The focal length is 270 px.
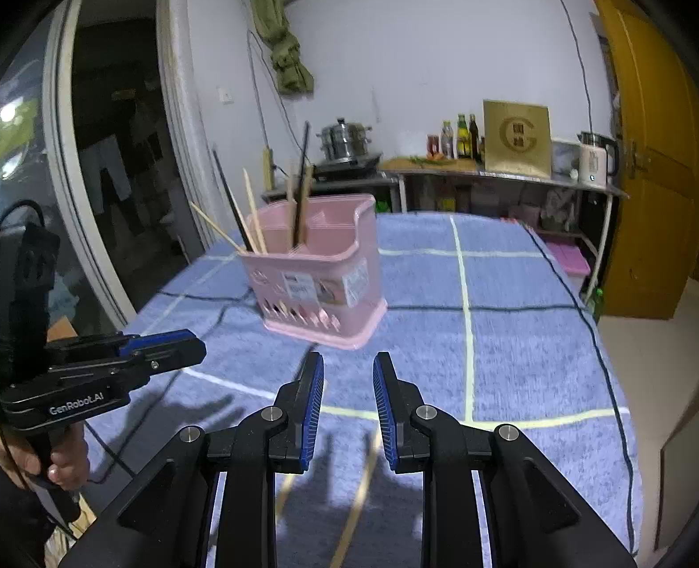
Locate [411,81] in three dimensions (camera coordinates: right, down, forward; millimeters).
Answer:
(351, -1147, 1195)

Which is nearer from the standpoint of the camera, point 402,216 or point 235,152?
point 402,216

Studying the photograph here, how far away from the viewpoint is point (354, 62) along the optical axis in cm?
123.1

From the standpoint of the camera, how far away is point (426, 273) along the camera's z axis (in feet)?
1.294

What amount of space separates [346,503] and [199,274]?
0.533 m

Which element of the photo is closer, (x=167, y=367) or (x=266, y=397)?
(x=167, y=367)

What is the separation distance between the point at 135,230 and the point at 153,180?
63.7 centimetres

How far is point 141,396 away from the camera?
25.3 cm

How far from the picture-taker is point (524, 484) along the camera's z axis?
0.141 feet

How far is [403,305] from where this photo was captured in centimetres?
33.7

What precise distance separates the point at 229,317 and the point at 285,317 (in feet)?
0.360

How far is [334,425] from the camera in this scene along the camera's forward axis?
211 millimetres

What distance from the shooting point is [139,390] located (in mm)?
261

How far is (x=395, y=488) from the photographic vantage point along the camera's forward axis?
154mm

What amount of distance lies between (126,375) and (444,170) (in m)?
1.158

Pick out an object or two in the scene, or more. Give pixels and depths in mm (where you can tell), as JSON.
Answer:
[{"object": "gold box", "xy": [516, 137], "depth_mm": 816}, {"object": "pink utensil holder", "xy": [322, 279], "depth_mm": 256}, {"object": "kettle", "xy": [594, 160]}]

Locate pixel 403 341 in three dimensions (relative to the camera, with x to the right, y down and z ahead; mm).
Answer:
(57, 61, 282)

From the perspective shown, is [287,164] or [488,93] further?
[287,164]
